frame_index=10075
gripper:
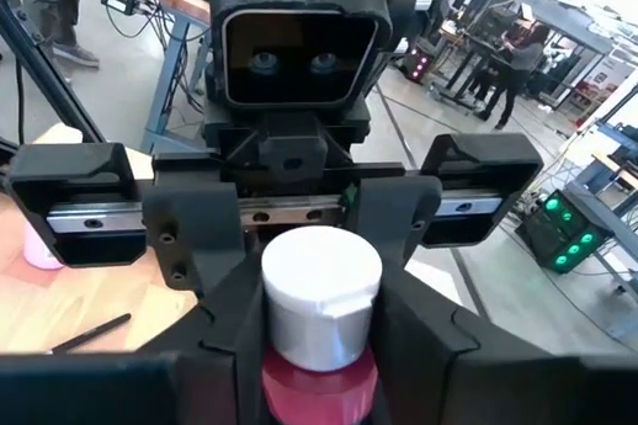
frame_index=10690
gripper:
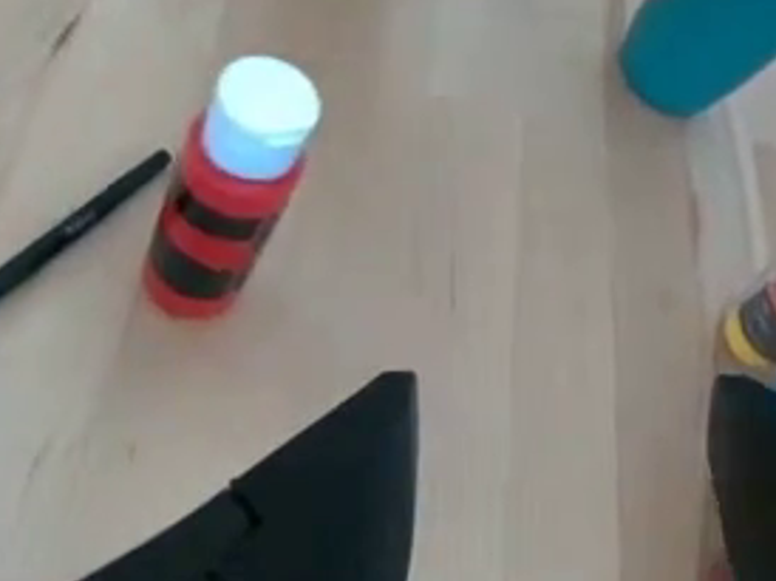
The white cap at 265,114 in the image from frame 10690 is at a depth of 0.24 metres.
